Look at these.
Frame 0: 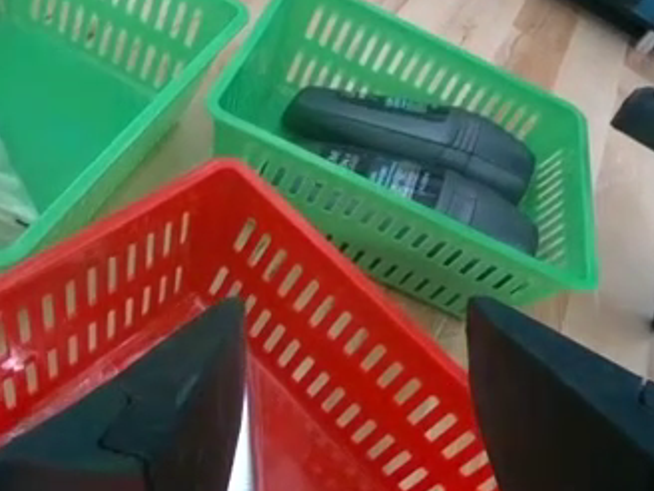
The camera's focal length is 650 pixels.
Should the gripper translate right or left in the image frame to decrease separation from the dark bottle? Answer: Right.
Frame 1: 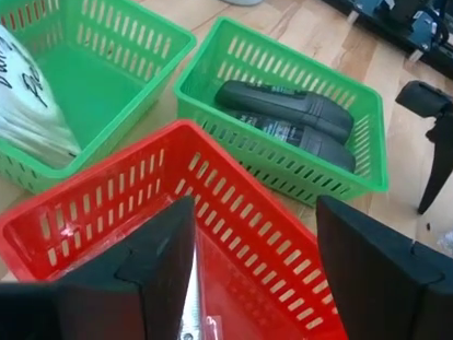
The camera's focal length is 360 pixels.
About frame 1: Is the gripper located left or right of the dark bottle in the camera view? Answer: Left.
